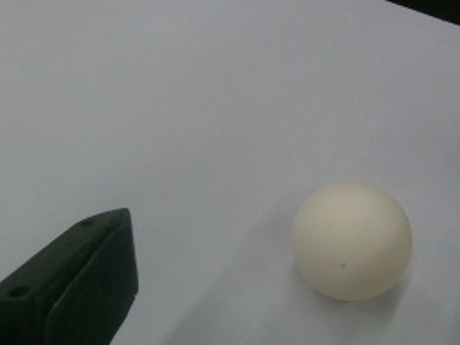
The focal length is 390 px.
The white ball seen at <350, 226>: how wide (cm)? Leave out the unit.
3.8

